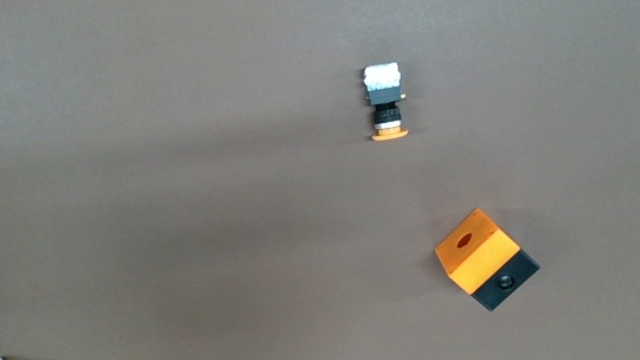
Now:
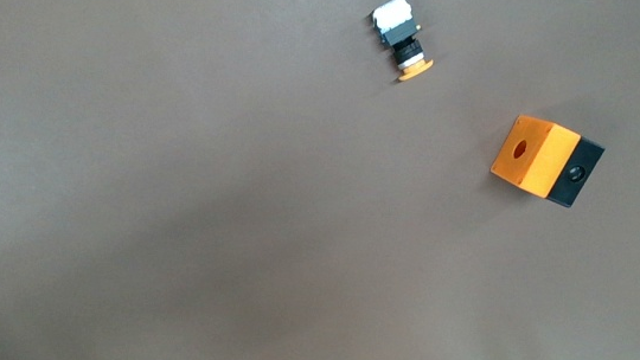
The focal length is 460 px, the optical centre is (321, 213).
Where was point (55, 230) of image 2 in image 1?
[6, 167]
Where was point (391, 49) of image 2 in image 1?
[373, 107]
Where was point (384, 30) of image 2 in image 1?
[370, 88]
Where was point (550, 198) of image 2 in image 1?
[475, 296]
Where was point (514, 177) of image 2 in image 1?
[449, 265]
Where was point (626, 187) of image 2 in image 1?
[558, 308]
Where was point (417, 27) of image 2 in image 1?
[402, 96]
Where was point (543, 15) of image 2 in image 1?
[526, 124]
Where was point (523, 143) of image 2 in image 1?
[468, 236]
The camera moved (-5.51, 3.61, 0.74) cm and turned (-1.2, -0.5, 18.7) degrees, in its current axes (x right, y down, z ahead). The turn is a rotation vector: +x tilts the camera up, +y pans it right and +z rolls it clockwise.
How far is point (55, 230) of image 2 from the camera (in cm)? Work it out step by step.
In image 1: (6, 167)
Lens distortion: small
With the camera's turn undone = (6, 167) rotated by (1.2, 0.5, -18.7) degrees = (12, 260)
Shift in x = 12 − 55 = -43 px
Pixels from centre = 12 − 321 = -309 px
Depth = (focal length × move right − pixels from centre × move ahead) ÷ shift = (460 × (-5.51) − (-309) × 0.74) ÷ (-43) = (-2534.6 − (-228.66)) ÷ (-43) = -2305.94 ÷ (-43) = 53.6 cm
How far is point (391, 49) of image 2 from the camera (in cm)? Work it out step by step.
In image 1: (373, 107)
Lens distortion: small
With the camera's turn undone = (373, 107) rotated by (1.2, 0.5, -18.7) degrees = (339, 85)
Shift in x = 339 − 391 = -52 px
Pixels from centre = 339 − 321 = 18 px
Depth = (focal length × move right − pixels from centre × move ahead) ÷ shift = (460 × (-5.51) − 18 × 0.74) ÷ (-52) = (-2534.6 − 13.32) ÷ (-52) = -2547.92 ÷ (-52) = 49.0 cm
